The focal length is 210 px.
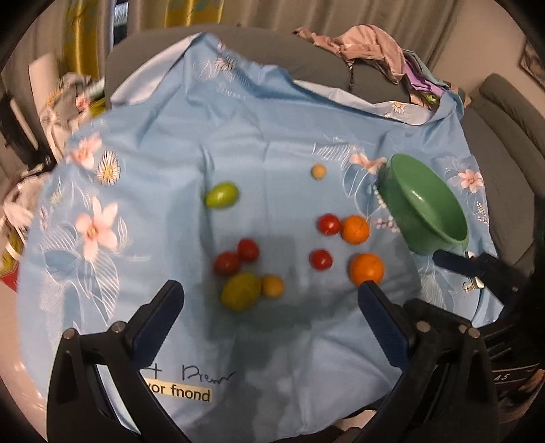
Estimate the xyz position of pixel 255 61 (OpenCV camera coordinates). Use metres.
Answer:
(-0.045, -0.428, 0.433)

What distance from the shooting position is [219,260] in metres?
0.22

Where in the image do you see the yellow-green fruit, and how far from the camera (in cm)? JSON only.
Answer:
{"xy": [240, 291], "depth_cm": 19.2}

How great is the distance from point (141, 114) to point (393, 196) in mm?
516

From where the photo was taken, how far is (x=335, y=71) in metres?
0.51

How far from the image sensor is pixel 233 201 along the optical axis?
0.27 m

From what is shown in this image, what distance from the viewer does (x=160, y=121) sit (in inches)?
14.08

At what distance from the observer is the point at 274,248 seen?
26.0 centimetres

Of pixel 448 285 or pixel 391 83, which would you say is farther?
pixel 391 83

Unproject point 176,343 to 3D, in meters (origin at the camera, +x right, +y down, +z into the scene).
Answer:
(-0.096, 0.121, 0.168)

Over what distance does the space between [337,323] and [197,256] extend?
0.533 feet

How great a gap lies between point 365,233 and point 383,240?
37 mm

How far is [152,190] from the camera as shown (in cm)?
26.1

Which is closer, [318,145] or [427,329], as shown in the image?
[427,329]

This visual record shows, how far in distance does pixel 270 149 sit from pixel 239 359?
30.5 cm

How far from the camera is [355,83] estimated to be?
545 millimetres

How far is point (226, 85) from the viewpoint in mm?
468

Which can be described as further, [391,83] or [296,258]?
[391,83]
